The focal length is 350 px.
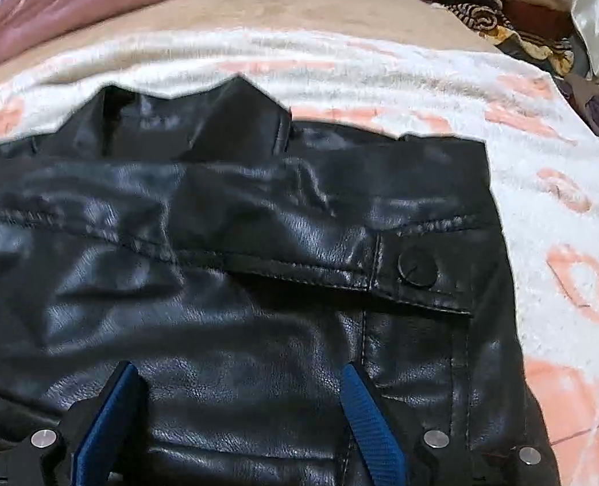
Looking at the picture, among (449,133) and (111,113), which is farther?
(449,133)

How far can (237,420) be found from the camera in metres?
0.104

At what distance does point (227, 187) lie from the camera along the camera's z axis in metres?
0.160

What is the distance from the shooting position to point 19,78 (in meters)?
0.367

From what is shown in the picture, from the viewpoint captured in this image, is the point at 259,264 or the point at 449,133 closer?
the point at 259,264

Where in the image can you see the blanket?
[587, 247]

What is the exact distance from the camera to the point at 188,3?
730mm

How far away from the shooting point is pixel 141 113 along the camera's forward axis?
0.260m

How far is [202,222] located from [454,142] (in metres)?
0.159

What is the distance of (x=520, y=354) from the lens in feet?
0.416

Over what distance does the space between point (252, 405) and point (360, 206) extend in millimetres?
104

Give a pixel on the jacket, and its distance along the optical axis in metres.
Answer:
[184, 258], 0.142 metres

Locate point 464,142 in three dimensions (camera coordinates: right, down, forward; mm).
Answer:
(105, -64, 199)

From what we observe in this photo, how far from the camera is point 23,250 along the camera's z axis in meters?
0.134

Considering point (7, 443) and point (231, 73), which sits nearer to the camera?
point (7, 443)

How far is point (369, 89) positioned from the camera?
327mm

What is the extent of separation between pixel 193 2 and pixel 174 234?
904mm

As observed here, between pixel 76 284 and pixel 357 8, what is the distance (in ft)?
2.838

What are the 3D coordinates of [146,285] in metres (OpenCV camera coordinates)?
(-0.062, 0.017, 0.134)
